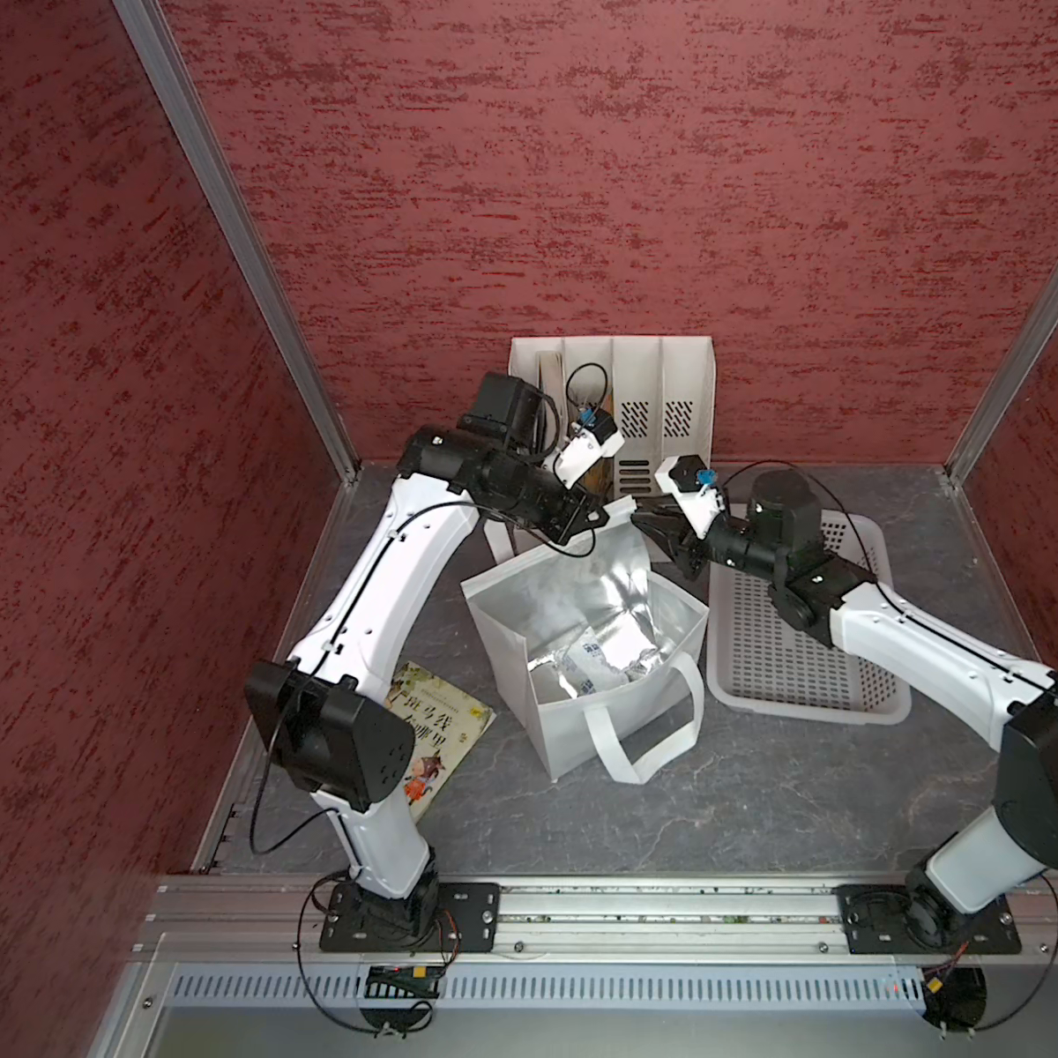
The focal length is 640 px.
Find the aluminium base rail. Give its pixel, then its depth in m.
(598, 969), 0.748 m
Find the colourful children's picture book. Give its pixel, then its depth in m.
(447, 724), 0.903 m
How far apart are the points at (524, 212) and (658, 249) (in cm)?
19.6
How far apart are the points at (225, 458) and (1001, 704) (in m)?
0.958
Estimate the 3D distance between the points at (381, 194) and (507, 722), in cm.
75.3
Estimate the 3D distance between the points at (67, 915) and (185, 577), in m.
0.369
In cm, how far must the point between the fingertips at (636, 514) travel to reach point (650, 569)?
7.1
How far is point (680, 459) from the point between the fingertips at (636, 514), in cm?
12.9
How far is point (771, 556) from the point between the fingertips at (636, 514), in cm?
18.4
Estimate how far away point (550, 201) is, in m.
0.877
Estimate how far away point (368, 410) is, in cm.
117.3
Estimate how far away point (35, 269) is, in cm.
60.3
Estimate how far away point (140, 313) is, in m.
0.739
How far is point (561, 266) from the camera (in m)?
0.954
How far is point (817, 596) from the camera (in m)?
0.616
